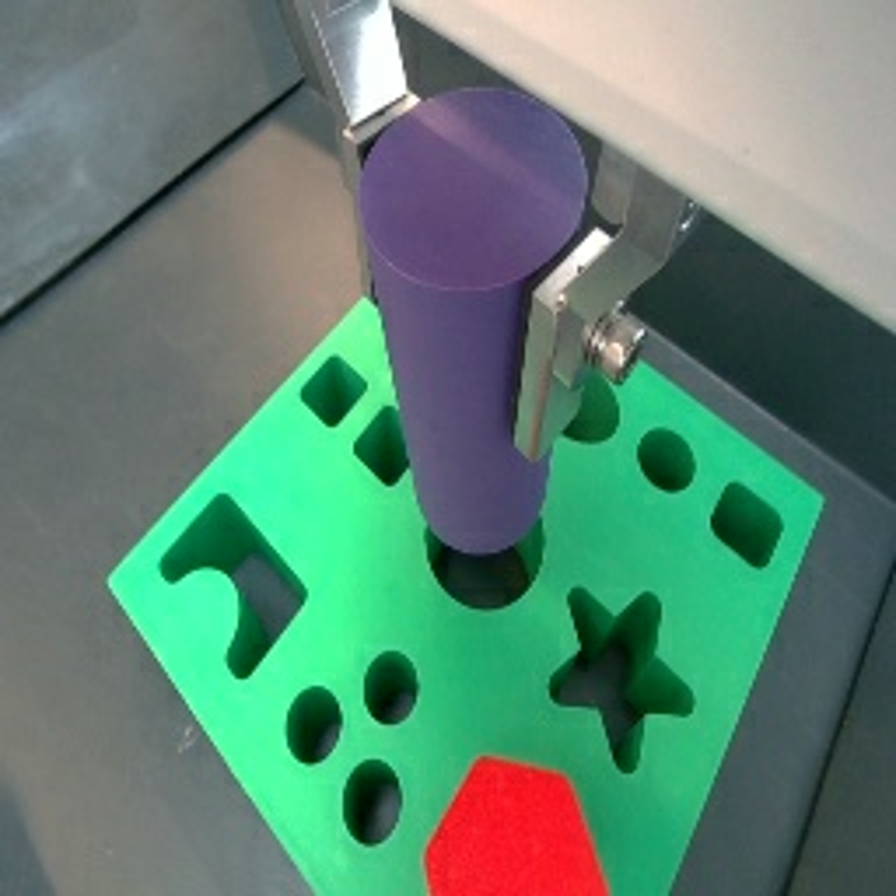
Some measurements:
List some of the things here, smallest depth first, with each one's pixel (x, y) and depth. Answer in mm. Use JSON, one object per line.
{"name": "red hexagonal block", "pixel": [509, 827], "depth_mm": 149}
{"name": "green shape sorter board", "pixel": [295, 600], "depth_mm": 282}

